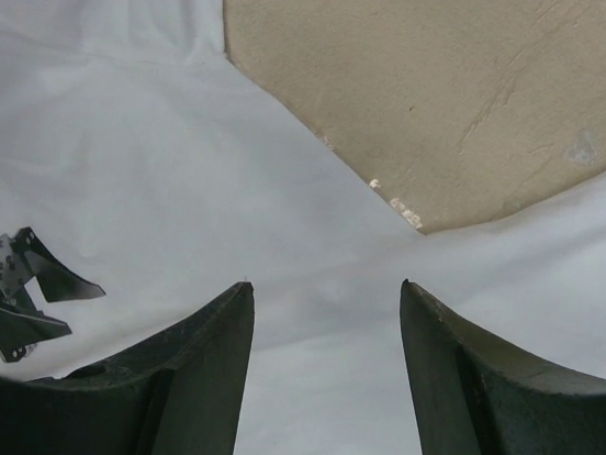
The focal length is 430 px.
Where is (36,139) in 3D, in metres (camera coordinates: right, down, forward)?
(-0.133, -0.044, 0.225)

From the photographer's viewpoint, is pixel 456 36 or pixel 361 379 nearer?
pixel 456 36

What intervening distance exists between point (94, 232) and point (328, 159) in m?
0.127

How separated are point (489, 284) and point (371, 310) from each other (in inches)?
2.46

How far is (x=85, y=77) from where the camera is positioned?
221mm

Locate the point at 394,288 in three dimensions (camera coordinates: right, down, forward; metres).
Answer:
(0.048, 0.032, 0.221)

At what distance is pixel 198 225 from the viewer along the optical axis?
22.6 cm

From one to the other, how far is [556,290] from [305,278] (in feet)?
0.434

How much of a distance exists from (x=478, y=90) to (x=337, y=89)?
7.0 centimetres

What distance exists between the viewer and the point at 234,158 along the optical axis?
0.221 metres

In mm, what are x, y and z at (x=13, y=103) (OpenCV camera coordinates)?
(-140, -60, 219)

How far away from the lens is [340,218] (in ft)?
0.726

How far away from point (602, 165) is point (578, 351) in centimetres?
9.9

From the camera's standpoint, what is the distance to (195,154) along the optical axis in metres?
0.223

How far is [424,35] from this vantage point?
0.210 metres

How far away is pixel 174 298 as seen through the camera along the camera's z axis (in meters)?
0.231

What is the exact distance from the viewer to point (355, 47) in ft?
0.701

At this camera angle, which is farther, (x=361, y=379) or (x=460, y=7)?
(x=361, y=379)

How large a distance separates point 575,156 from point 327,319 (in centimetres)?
15.2

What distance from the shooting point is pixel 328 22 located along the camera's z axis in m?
0.213
